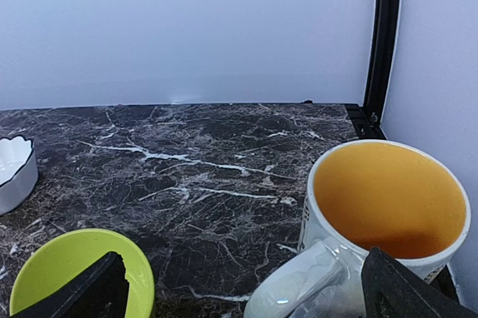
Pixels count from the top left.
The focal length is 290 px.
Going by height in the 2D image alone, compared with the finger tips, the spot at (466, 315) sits lower.
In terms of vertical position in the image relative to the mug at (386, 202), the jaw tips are further down.
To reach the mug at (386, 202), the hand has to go right.
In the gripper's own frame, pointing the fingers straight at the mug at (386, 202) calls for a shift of 0.094 m right and 0.032 m down.
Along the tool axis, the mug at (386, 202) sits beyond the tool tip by 0.071 m.
